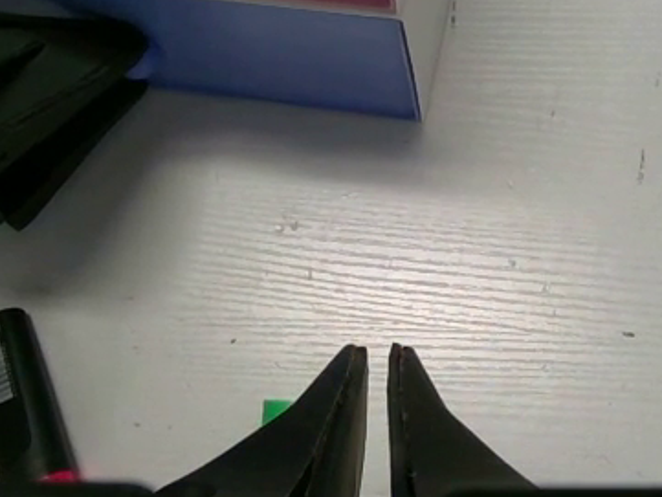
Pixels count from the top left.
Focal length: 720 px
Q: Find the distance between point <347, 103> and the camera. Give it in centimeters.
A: The camera is 30.0 centimeters from point <347, 103>.
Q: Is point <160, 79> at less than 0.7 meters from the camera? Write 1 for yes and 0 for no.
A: 1
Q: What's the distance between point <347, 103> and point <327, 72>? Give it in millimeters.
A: Best guess: 25 millimeters.
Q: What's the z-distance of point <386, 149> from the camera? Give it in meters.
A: Its depth is about 0.301 meters.
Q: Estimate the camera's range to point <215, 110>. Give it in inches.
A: Somewhere near 12.7 inches.
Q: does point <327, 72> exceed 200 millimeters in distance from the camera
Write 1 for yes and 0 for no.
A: 1
